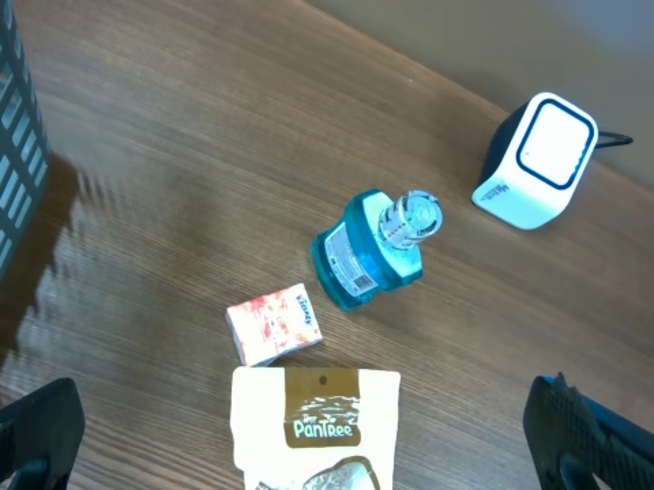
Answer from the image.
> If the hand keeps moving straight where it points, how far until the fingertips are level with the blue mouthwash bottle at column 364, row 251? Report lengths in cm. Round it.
Roughly 22 cm ahead of the tips.
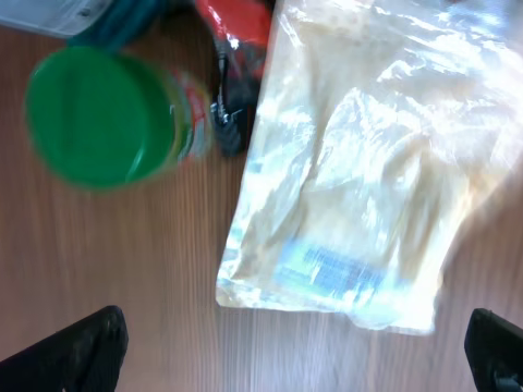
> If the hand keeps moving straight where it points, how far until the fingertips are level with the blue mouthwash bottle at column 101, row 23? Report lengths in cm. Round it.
Roughly 18 cm ahead of the tips.
